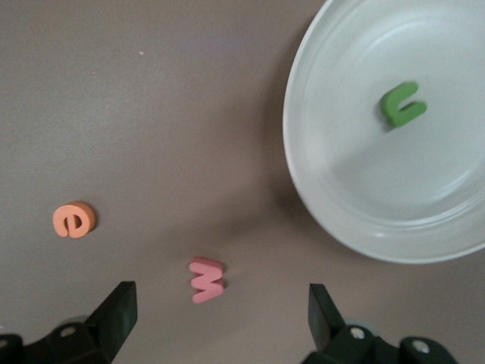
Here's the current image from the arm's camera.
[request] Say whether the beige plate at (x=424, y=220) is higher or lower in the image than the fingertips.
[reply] higher
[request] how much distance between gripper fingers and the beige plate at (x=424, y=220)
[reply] 15.7cm
